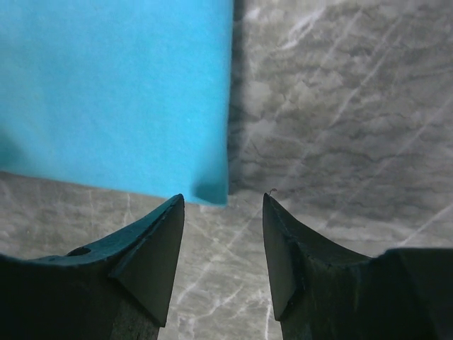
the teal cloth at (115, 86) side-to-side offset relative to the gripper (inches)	2 left
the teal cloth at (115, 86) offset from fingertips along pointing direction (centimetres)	4
